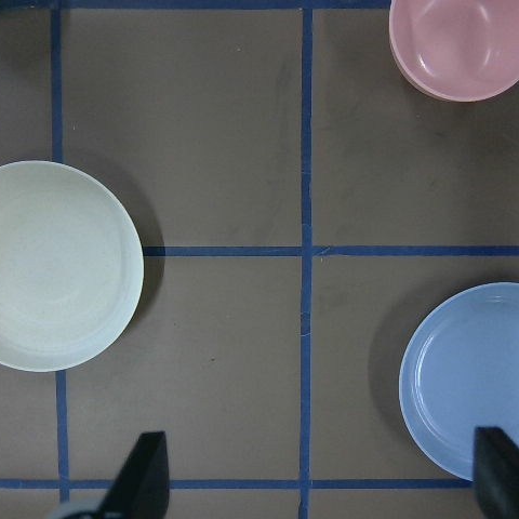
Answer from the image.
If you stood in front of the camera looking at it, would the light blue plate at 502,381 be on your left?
yes
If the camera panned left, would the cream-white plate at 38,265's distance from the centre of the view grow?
no
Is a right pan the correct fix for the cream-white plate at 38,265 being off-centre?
no
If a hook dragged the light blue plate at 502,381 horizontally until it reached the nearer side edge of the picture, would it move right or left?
right
